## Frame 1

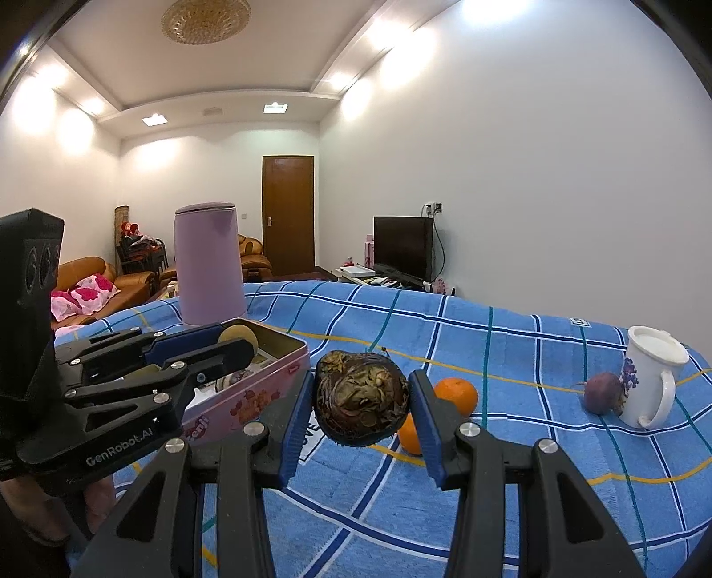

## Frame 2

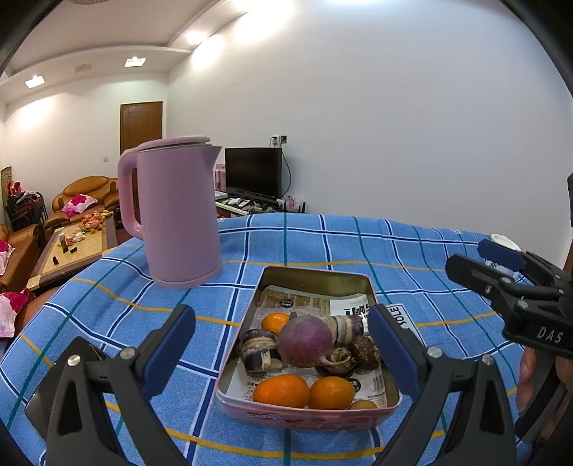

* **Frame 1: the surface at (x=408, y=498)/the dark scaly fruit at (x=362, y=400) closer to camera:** The dark scaly fruit at (x=362, y=400).
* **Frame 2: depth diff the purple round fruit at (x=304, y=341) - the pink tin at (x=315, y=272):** -12.8 centimetres.
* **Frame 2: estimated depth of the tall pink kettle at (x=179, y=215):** 27.9 centimetres.
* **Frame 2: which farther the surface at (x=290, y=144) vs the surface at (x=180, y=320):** The surface at (x=290, y=144).
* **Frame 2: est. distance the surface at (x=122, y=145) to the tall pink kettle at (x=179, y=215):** 415.0 centimetres.
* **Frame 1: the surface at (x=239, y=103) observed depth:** 282.9 centimetres.
